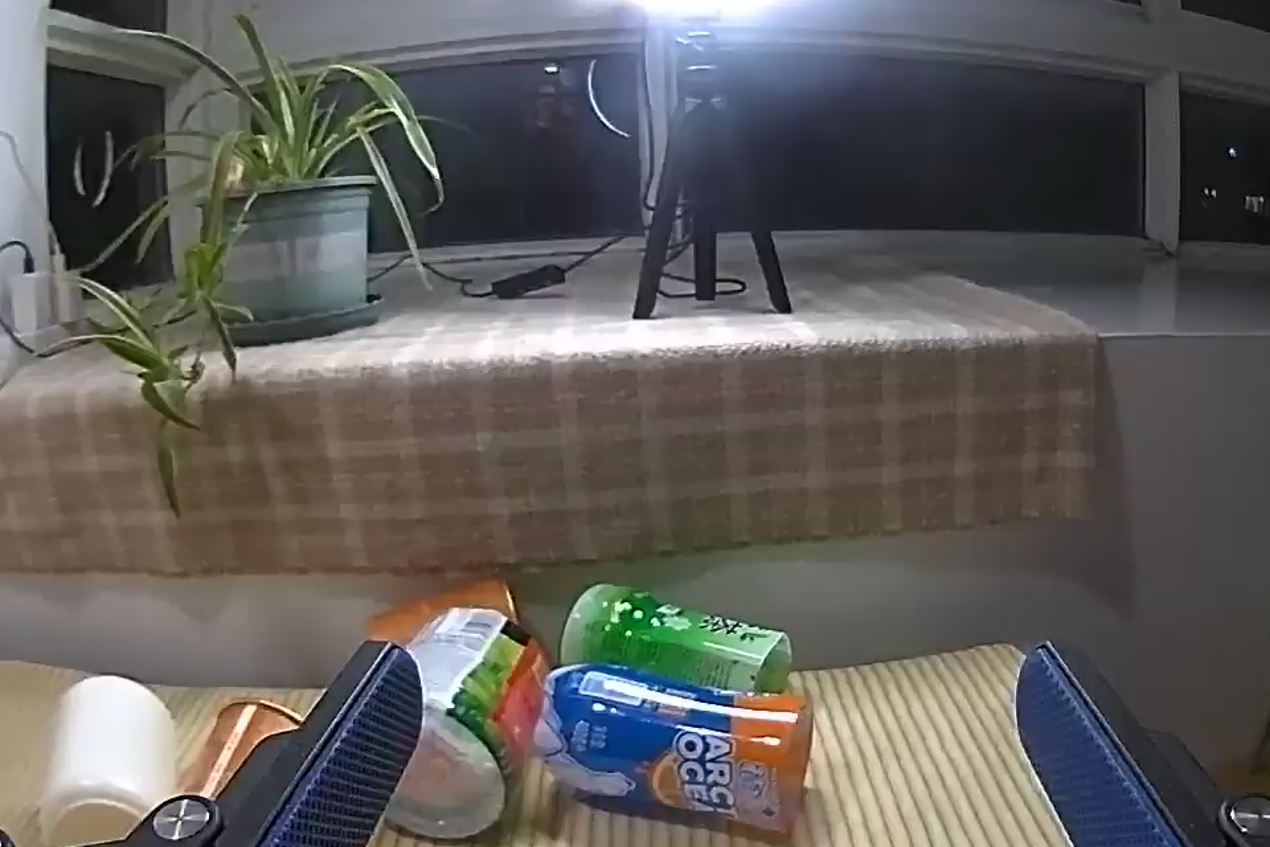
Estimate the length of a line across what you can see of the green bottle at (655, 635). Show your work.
True size: about 12.0 cm
Edges: (568, 621), (791, 658)
Size in pixels = sqrt((791 - 568)^2 + (658 - 621)^2) = 226 px
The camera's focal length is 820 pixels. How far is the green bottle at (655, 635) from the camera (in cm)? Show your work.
Distance from the camera = focal length * true size / size in pixels = 820 * 12.0 / 226 = 43.5 cm
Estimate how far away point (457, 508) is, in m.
0.459
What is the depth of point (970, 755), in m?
0.382
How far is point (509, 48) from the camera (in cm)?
109.3
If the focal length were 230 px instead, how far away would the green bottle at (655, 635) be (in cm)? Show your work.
Distance from the camera = focal length * true size / size in pixels = 230 * 12.0 / 226 = 12.2 cm
